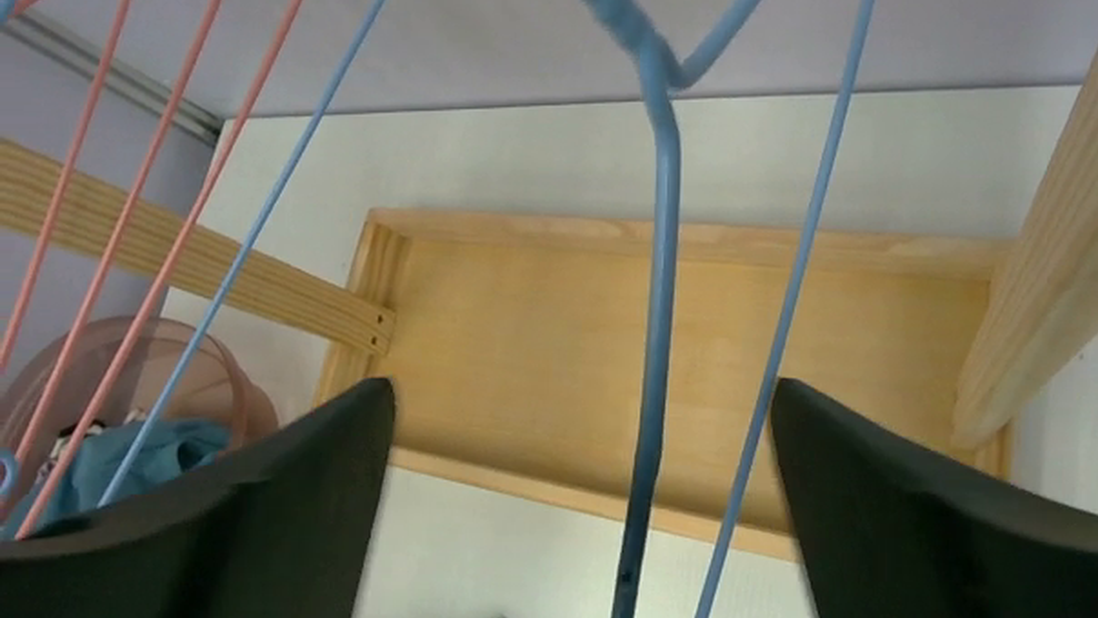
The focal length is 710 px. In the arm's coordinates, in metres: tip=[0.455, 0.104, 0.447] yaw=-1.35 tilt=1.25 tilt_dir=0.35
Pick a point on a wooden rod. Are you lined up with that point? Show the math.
Wooden rod: pixel (1088, 249)
Spot straight below the gripper: (803, 514)
Gap right in the image ≈ 0.106 m
Gap up in the image ≈ 0.030 m
Image right, in the arm's axes = (cos(yaw), sin(yaw)) = (cos(-1.35), sin(-1.35)) = (0.219, -0.976)
Image up, in the arm's axes = (-sin(yaw), cos(yaw)) = (0.976, 0.219)
Move = gap right · image right + gap up · image up = 0.106 · (0.219, -0.976) + 0.030 · (0.976, 0.219) = (0.052, -0.097) m
Target = tip + move = (0.455, 0.104) + (0.052, -0.097) = (0.507, 0.007) m
Length of the move = √(0.052² + (-0.097)²) = 0.110 m
Lined up (within 0.02 m)? 0.110 ≥ 0.02, so no
